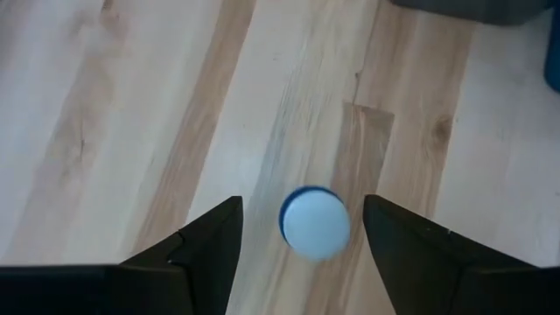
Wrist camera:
what depth is the surface at <541, 116> at
Use cm. Roughly is fine. Digits only. 21
Guess how far the surface at <62, 254> is from the lens. Use cm. Roughly is fine. Digits only. 22
Measure the straight-line distance from the surface at <169, 136> to the surface at <401, 294>. Use cm. Roughly is fine. Digits only. 20
Which one's nearer, the surface at <401, 294> or the surface at <309, 265>? surface at <401, 294>
How far is the surface at <541, 116> away from the surface at <196, 139>? Use cm. Roughly is fine. Digits only. 26
What's the range from the camera to the surface at <169, 136>? Use cm. Roughly is fine. Digits only. 23
Roughly how far is the surface at <297, 170> from the surface at <309, 265> in the actual scene? Use cm. Roughly is fine. Digits only. 7
